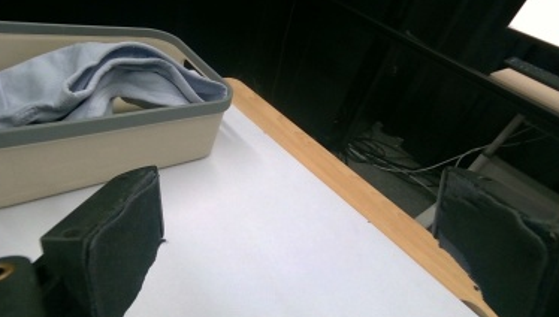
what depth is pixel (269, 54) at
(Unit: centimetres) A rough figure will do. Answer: approx. 146 cm
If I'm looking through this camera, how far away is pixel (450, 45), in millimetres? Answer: approx. 1771 mm
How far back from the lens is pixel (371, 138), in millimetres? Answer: approx. 2090 mm
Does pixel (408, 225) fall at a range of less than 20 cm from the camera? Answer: no
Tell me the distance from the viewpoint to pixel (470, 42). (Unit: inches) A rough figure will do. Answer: approx. 67 in
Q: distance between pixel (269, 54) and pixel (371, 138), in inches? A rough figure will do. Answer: approx. 37 in
